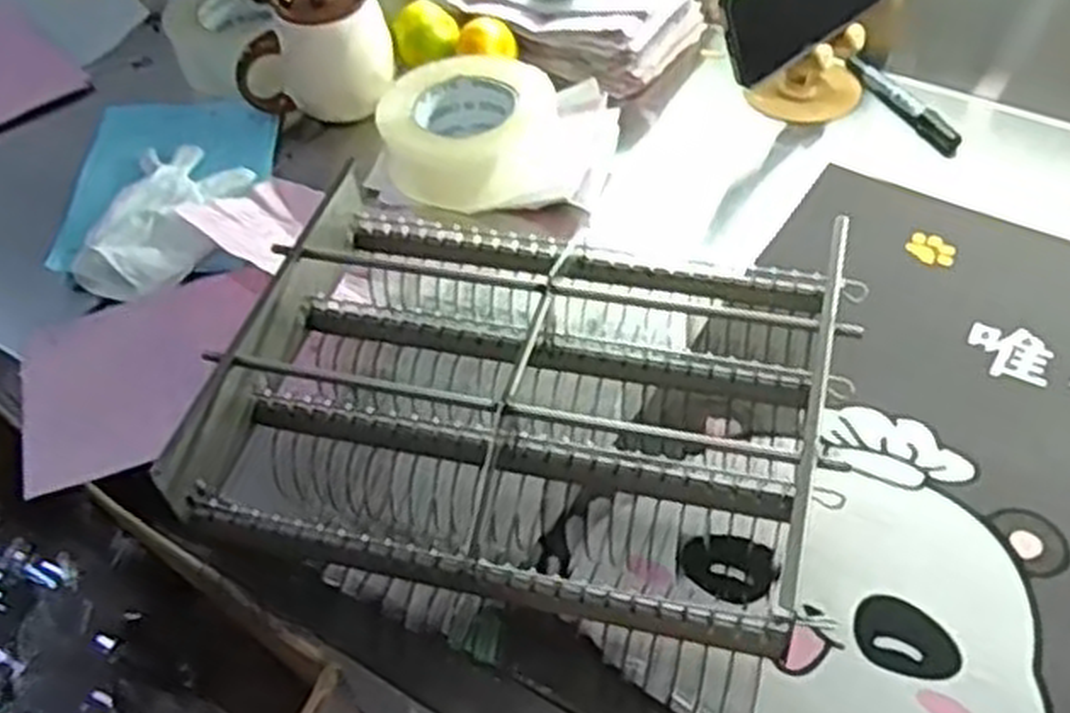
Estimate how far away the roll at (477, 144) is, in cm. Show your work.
Opposite edges: (376, 133), (555, 133)
Physical span ~ 13.8 cm
Span in pixels = 555 - 376 = 179 px
Focal length ~ 1010 px
Depth = focal length * physical span / span in pixels = 1010 * 13.8 / 179 = 77.9 cm
